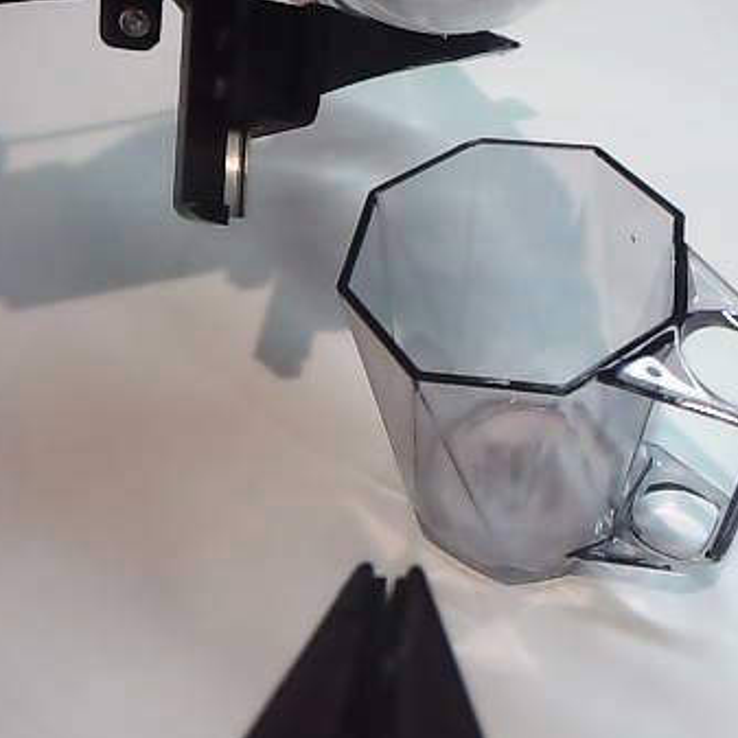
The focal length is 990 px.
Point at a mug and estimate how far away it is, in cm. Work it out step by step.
Pixel: (520, 338)
Opposite edges: (504, 141), (650, 570)
Apparent size = √((650 - 504)² + (570 - 141)²) = 453 px
Physical size ≈ 12.4 cm
Depth = focal length · physical size / apparent size = 990 · 12.4 / 453 = 27.1 cm
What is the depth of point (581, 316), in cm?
28.4
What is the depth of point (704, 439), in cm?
30.3
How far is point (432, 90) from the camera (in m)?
0.430
